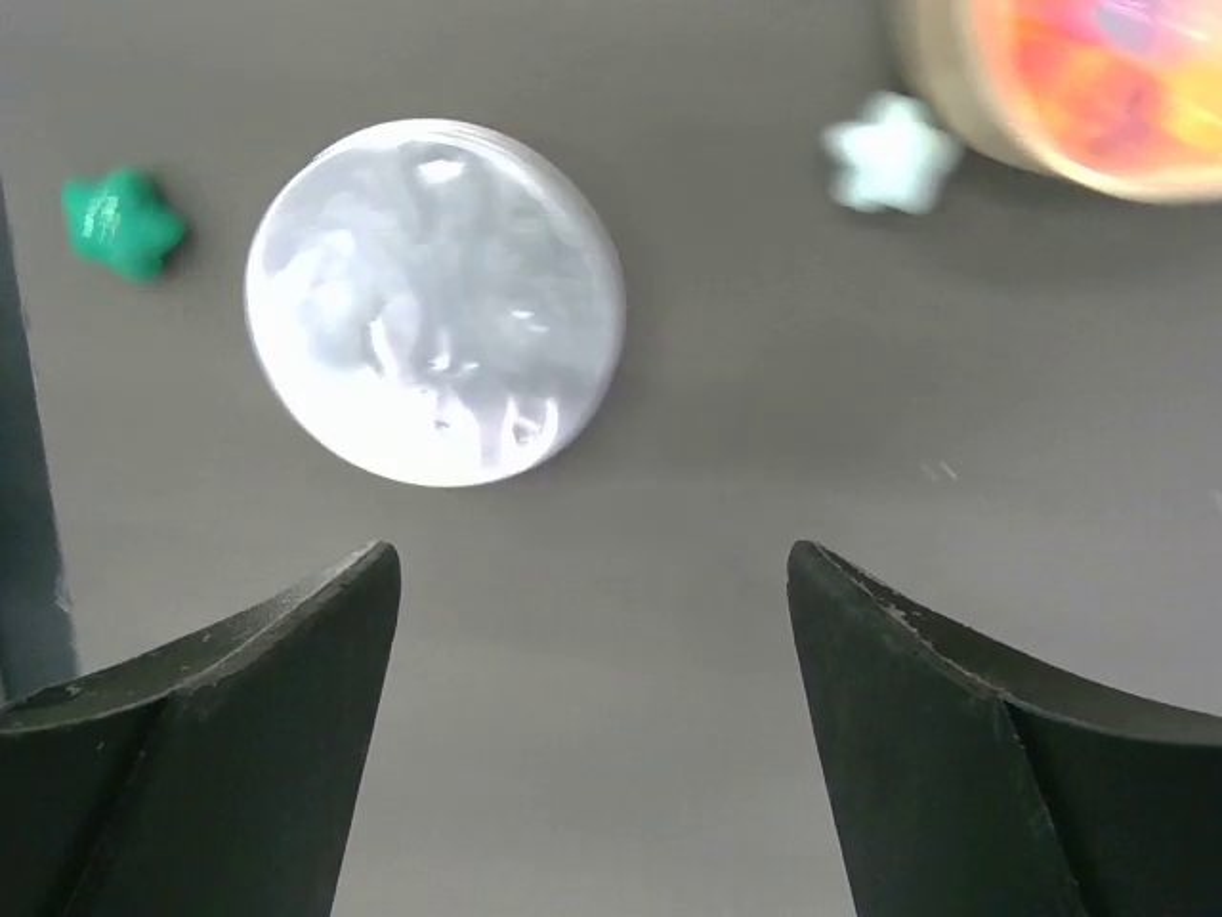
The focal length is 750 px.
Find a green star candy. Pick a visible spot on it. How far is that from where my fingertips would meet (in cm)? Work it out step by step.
Where the fingertips would meet: pixel (592, 566), depth ≈ 14.9 cm
Green star candy: pixel (121, 224), depth ≈ 15.8 cm
Forward = object depth - fingertip depth = 15.8 - 14.9 = 0.9 cm
Right of the fingertips ≈ -10.1 cm
Down from the fingertips ≈ -7.2 cm
Total distance = √(forward² + right² + down²) = √(0.9² + (-10.1)² + (-7.2)²) = 12.4 cm
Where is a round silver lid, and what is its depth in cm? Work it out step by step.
Pixel: (434, 287)
Edges: (303, 171), (570, 438)
Size in the image = √((570 - 303)² + (438 - 171)²) = 378 px
Actual size ≈ 8.3 cm
Distance = focal length · actual size / size in the image = 750 · 8.3 / 378 = 16.5 cm
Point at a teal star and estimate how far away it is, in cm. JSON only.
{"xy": [898, 161], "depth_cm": 15.7}
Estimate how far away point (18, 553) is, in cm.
20.8
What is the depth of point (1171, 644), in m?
0.234
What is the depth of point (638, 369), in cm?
18.8
